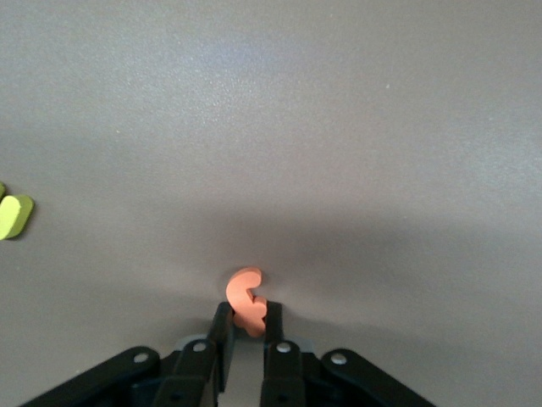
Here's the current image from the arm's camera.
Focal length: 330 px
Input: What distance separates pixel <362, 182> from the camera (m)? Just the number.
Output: 0.150
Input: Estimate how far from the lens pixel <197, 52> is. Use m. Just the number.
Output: 0.145
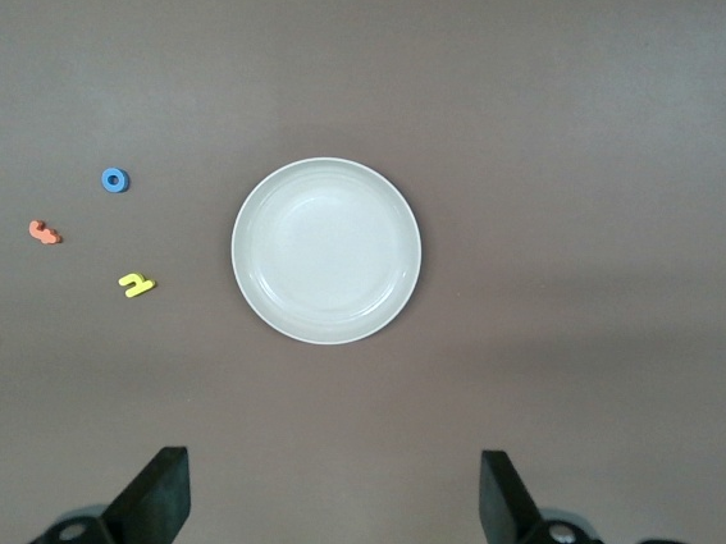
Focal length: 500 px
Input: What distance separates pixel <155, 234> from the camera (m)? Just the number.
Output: 0.547
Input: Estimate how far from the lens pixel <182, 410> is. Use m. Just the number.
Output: 0.588
